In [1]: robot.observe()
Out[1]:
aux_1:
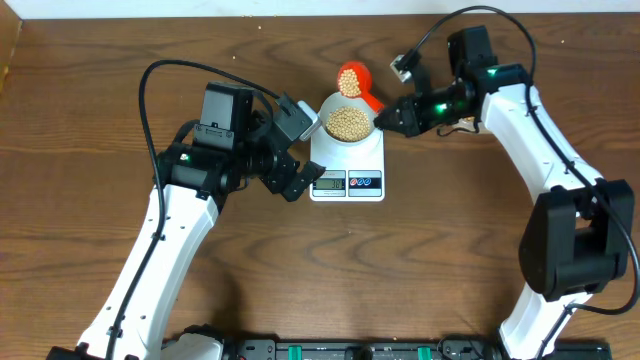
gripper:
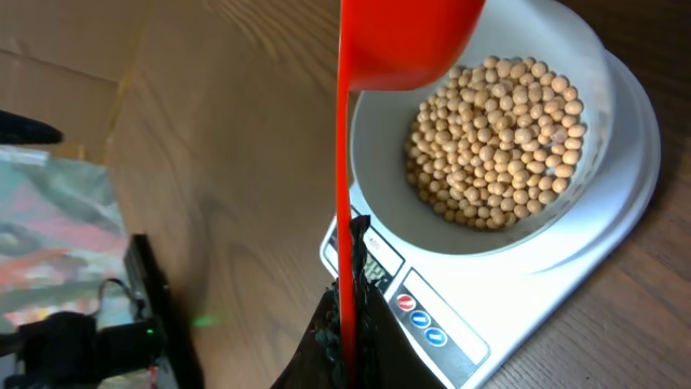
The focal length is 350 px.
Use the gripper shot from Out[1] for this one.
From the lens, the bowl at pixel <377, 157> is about 0.205 metres away.
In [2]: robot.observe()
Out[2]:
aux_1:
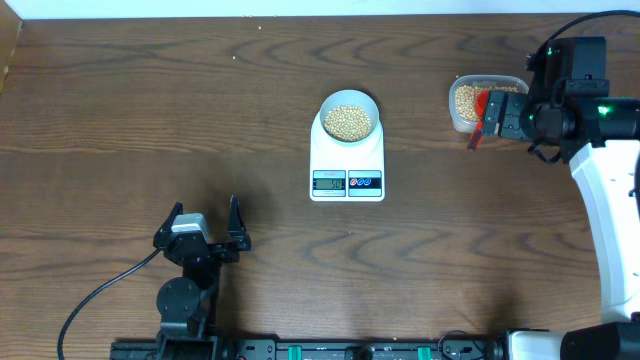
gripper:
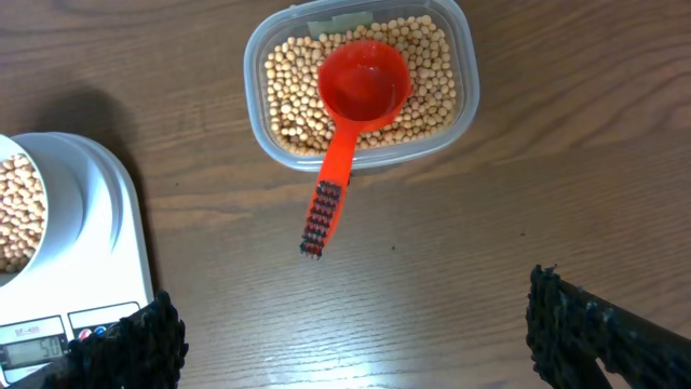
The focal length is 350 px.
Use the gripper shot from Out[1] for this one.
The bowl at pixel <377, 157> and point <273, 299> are 0.223 metres apart.
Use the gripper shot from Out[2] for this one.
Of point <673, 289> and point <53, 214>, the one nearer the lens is point <53, 214>.
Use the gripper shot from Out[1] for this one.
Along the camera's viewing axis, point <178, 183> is 0.541 metres out.
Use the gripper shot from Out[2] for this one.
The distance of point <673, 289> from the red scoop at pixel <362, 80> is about 0.309 metres.
